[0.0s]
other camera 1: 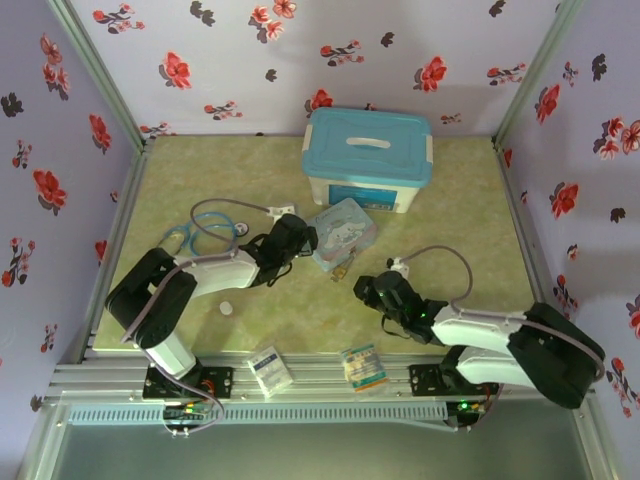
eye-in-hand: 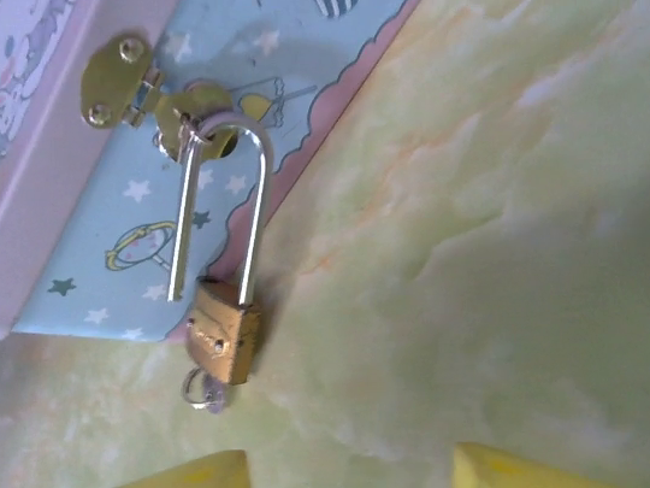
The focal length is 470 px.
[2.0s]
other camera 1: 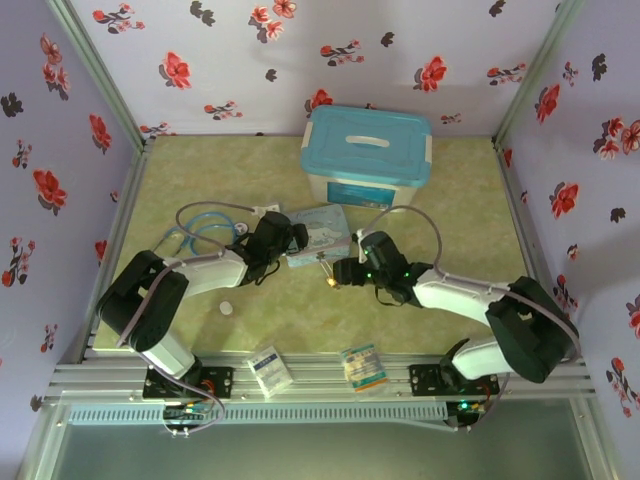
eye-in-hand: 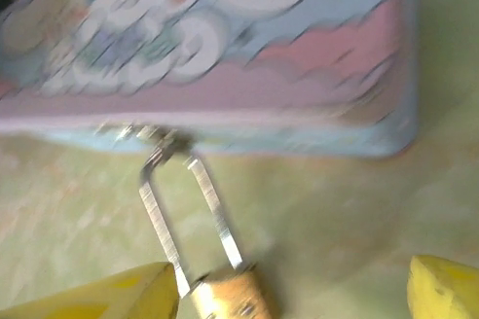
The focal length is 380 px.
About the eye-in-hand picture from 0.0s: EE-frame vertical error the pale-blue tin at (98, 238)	up: 0.030 m
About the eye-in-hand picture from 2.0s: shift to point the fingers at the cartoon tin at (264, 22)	left: 0.007 m, up: 0.056 m
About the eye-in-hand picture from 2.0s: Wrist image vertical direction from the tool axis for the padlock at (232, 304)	down
